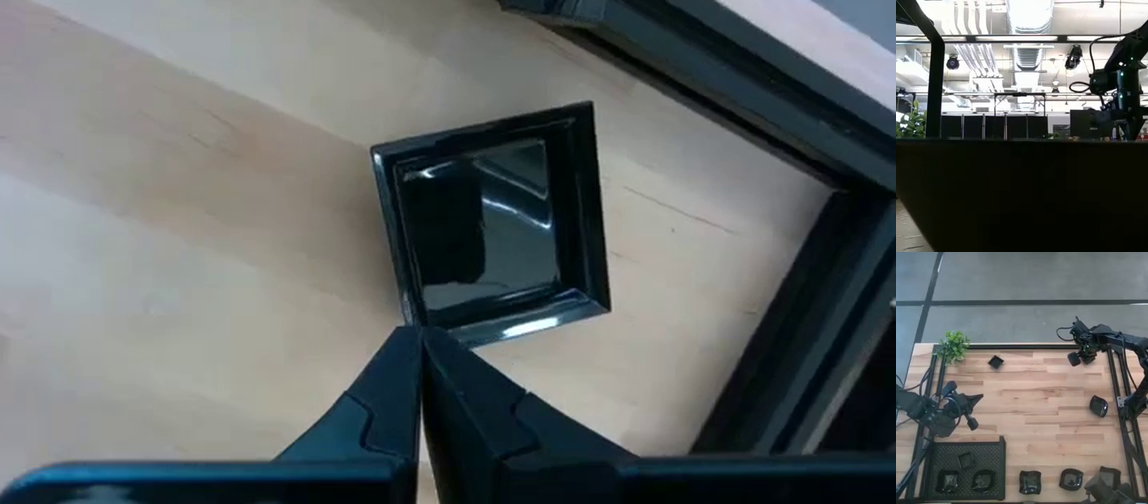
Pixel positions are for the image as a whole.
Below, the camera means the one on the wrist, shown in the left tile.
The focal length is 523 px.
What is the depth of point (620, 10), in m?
0.133
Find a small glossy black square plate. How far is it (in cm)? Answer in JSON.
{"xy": [494, 221], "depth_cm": 15.7}
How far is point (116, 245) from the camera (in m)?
0.143
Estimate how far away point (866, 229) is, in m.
0.167
